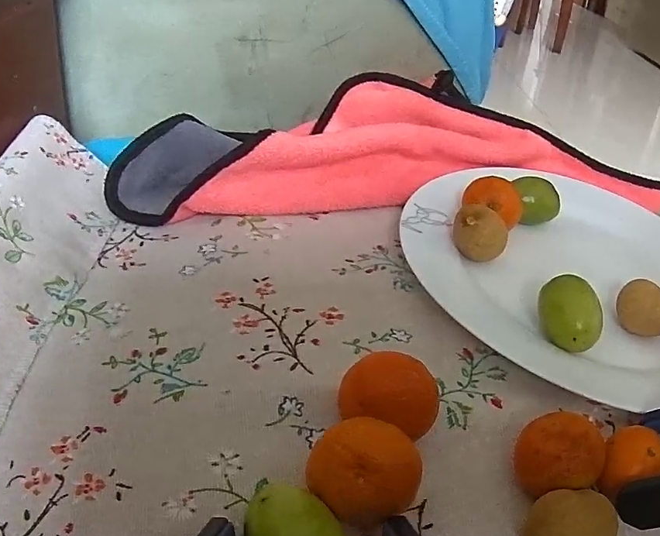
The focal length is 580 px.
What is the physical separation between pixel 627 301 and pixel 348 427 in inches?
6.30

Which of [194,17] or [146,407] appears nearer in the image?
[146,407]

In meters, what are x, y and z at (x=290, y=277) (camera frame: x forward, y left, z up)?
(0.267, 0.018, -0.004)

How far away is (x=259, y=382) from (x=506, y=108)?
1523 mm

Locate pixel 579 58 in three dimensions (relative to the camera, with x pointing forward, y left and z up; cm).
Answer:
(237.1, -112.4, 101.2)

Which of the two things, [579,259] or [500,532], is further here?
[579,259]

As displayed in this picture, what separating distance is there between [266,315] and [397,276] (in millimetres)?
70

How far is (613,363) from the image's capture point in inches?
9.11

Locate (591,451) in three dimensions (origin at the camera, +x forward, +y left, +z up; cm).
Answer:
(17.1, -8.8, -5.7)

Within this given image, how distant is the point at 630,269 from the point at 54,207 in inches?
12.49

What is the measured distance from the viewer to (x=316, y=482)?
159 millimetres

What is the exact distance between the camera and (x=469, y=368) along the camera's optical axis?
227mm

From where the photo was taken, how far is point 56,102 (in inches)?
14.45

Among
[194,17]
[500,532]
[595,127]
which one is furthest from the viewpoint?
[595,127]

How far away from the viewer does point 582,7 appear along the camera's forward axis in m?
3.920

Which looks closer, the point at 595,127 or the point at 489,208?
the point at 489,208

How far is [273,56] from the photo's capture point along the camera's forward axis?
1.314 ft

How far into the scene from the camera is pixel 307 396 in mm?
206

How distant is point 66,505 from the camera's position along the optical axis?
0.528ft

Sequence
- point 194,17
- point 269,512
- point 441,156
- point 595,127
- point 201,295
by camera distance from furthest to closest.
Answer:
point 595,127 → point 194,17 → point 441,156 → point 201,295 → point 269,512

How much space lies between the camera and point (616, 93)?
78.41 inches

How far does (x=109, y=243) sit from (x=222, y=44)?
0.184 meters

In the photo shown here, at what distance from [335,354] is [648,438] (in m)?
0.123
